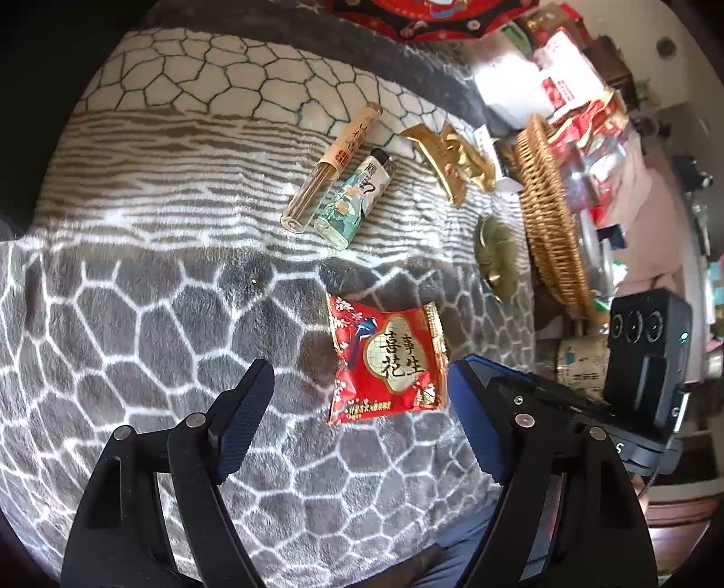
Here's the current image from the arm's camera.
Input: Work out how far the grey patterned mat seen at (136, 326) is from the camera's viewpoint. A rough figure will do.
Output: 10 cm
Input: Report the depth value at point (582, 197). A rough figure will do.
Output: 26 cm
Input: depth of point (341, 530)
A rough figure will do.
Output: 13 cm
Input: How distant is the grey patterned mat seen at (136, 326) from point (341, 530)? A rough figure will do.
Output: 17 cm
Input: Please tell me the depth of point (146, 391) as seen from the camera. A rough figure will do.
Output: 9 cm
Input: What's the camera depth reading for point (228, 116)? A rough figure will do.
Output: 13 cm
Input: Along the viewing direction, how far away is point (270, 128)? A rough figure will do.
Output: 14 cm
